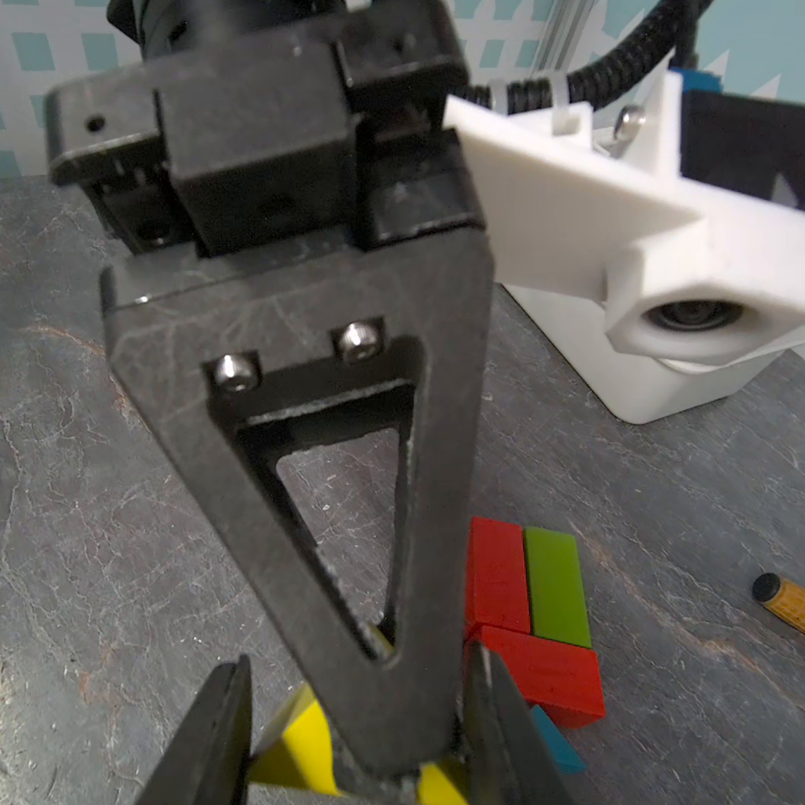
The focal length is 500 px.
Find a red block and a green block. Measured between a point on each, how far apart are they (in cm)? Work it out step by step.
Red block: at (553, 670), depth ≈ 24.9 cm
Green block: at (553, 562), depth ≈ 28.5 cm
Difference in the image plane ≈ 4.4 cm
Depth difference = 28.5 − 24.9 = 3.6 cm
Distance = √(difference in the image plane² + depth difference²) = √(4.4² + 3.6²) = 5.7 cm
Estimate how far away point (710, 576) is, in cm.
32.7
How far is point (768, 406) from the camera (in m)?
0.434
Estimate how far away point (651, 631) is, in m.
0.299
